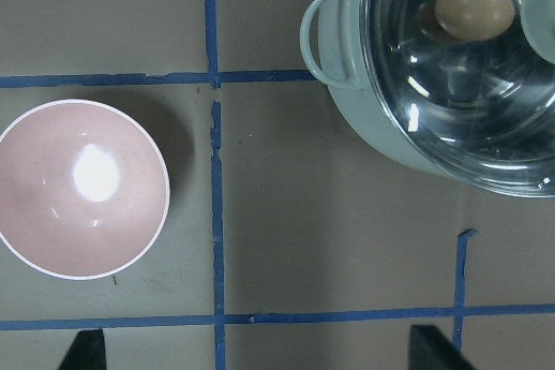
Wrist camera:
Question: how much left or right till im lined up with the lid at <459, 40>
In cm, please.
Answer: 15.3 to the right

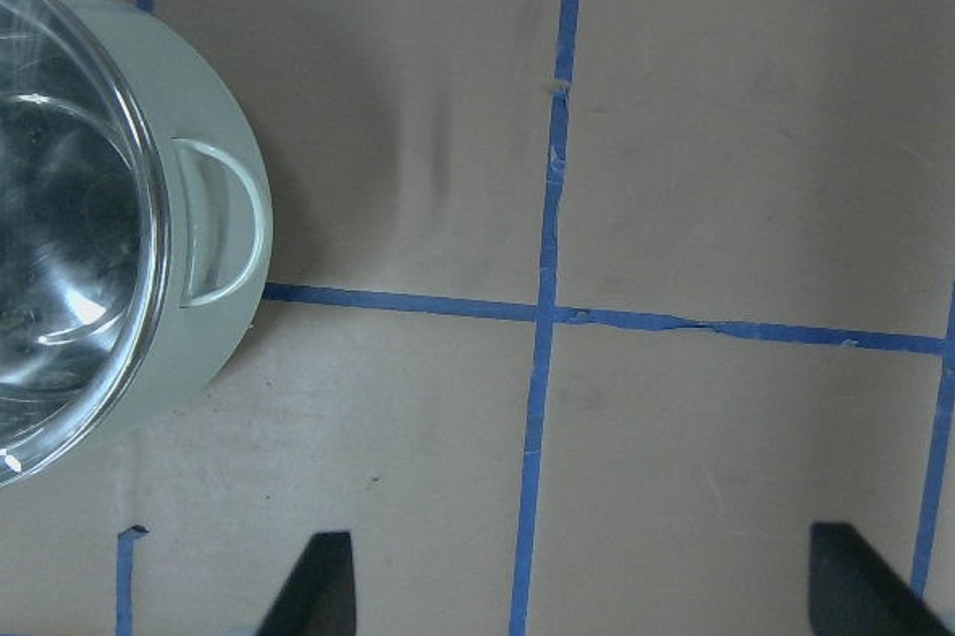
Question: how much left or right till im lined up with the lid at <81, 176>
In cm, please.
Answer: 24.4 to the left

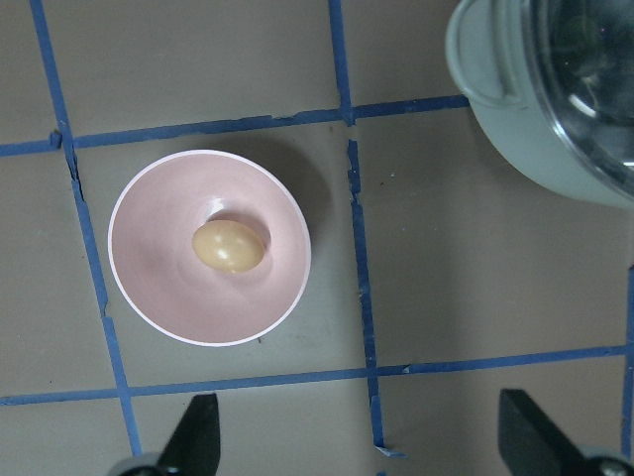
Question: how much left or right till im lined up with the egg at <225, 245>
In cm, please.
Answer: 8.9 to the left

